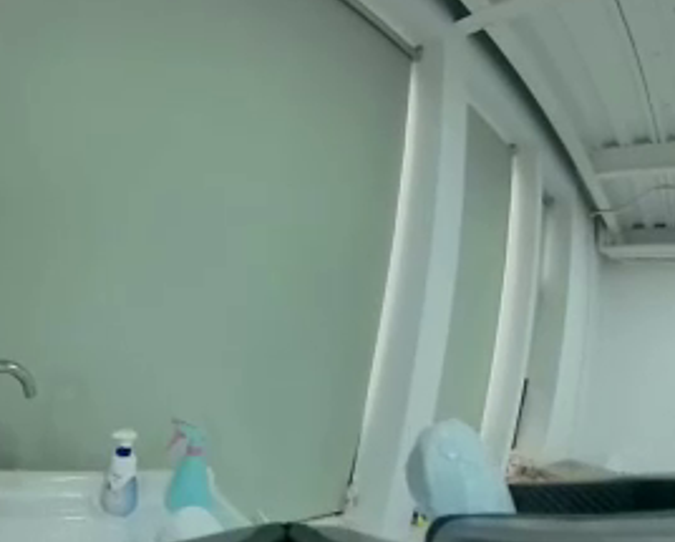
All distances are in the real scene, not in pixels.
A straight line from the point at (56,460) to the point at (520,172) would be two hundred seventy centimetres long.
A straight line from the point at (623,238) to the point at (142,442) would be four hundred forty-nine centimetres long.
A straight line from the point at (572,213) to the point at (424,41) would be one hundred ninety-three centimetres long.
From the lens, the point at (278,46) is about one hundred nineteen centimetres away.
